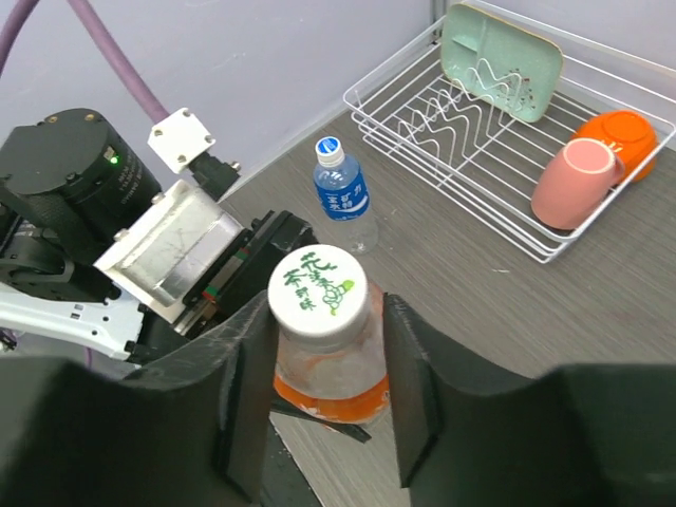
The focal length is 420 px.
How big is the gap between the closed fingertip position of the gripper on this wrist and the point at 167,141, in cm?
9.0

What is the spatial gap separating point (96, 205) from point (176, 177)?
588mm

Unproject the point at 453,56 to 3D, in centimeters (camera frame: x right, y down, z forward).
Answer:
(19.8, -34.2, 71.4)

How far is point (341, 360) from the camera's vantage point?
0.13 m

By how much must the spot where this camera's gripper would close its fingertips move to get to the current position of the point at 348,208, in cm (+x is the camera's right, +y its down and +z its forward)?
(1.4, -7.5, 38.2)

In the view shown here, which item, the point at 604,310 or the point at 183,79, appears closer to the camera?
the point at 604,310

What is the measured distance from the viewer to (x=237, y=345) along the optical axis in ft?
0.30

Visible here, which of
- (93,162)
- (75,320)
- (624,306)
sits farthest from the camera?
(624,306)

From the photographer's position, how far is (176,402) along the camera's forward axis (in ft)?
0.14

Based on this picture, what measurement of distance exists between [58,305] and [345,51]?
0.65 meters

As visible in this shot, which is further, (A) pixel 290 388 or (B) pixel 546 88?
(B) pixel 546 88

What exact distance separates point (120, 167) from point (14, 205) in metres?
0.05

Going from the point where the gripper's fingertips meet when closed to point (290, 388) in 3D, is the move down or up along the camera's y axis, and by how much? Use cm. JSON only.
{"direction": "down", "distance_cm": 3.0}

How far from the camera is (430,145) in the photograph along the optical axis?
0.70 m

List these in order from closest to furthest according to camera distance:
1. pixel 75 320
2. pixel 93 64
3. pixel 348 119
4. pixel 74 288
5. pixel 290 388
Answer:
pixel 290 388, pixel 74 288, pixel 75 320, pixel 93 64, pixel 348 119

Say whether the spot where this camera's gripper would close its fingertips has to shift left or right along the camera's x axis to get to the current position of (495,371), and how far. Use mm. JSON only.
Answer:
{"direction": "right", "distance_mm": 31}

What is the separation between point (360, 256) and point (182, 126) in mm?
486

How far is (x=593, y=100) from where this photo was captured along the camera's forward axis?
0.66 metres

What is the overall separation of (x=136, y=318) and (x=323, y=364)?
40.8cm

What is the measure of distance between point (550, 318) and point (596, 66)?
409mm

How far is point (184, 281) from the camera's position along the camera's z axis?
0.15 metres

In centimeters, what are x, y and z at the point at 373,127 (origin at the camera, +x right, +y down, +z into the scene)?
(6.2, -22.9, 75.4)

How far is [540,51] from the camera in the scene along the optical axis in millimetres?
589

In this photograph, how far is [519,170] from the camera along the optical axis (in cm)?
63.8

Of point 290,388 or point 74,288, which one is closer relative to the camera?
point 290,388

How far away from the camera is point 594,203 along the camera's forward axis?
0.51m

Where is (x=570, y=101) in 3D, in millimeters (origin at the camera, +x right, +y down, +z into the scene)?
(384, -251, 680)
